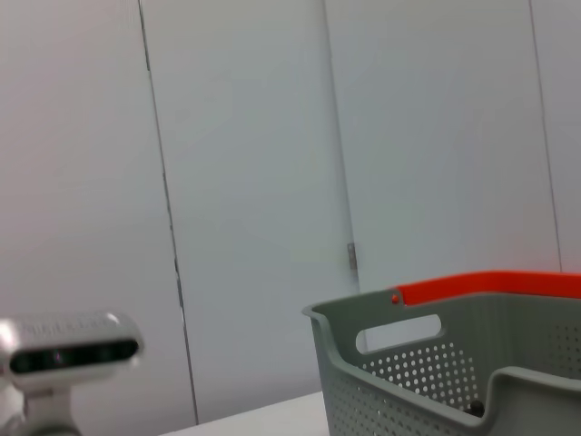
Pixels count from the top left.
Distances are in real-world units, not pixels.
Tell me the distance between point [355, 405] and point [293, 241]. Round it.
Around 48 centimeters, point to point.
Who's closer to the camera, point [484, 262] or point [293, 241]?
That's point [484, 262].
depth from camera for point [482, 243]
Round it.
It's roughly 68 centimeters from the lens.
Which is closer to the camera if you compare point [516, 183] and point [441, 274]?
Point [516, 183] is nearer the lens.
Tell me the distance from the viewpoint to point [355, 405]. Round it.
That's 47 centimeters.
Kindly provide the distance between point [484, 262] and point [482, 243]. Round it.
About 2 centimeters apart.
